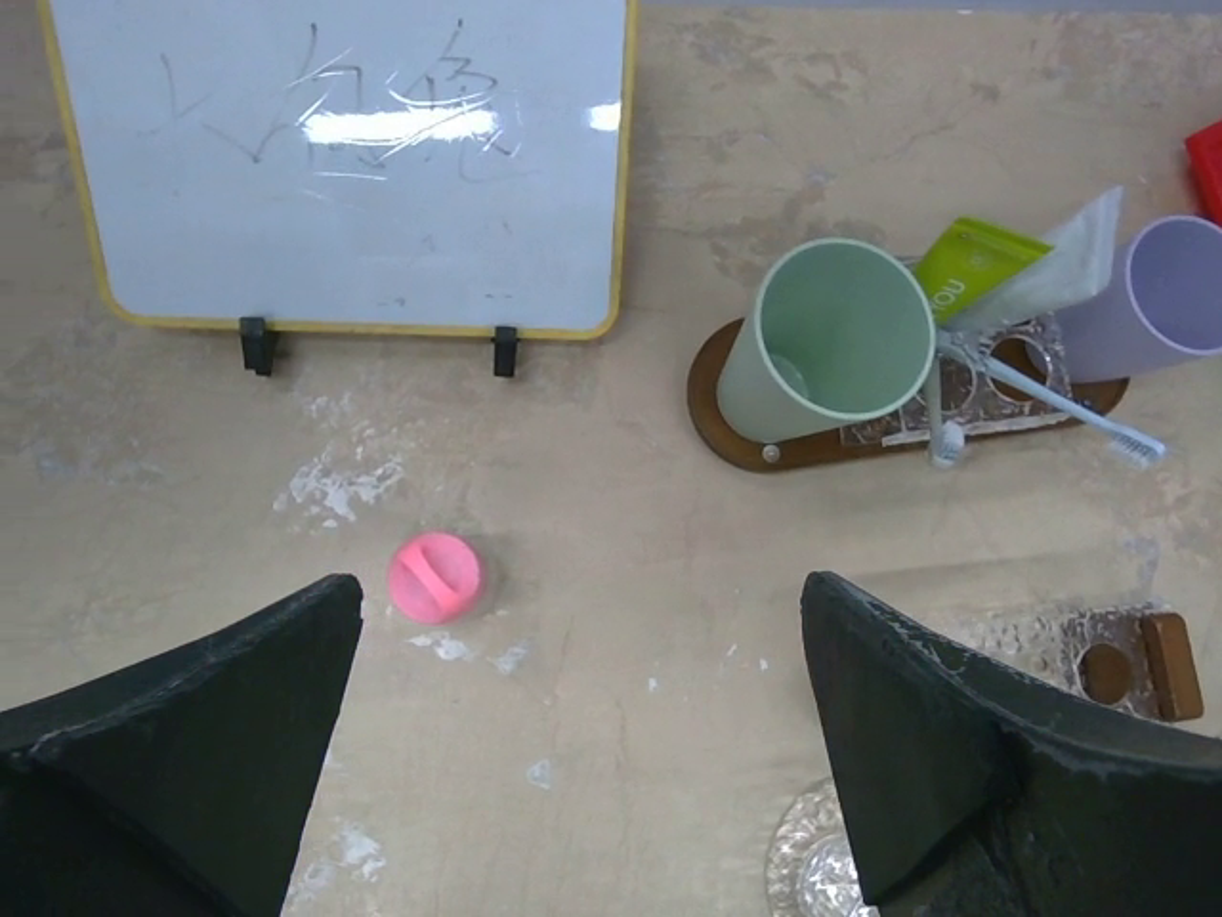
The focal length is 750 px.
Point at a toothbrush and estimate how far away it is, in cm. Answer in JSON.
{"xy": [1135, 447], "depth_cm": 35.3}
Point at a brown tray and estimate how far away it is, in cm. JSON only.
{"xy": [808, 449], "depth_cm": 46.5}
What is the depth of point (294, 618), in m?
0.117
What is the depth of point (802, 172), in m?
0.526
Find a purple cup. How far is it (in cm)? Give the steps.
Location: (1135, 335)
Endpoints: (1133, 240), (1157, 370)
Apparent size = sqrt((1157 - 1133)**2 + (370 - 240)**2) = 132 px
Physical size ~ 7.4 cm
Distance from the camera = focal length * physical size / apparent size = 750 * 7.4 / 132 = 42.0 cm
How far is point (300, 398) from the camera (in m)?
0.461
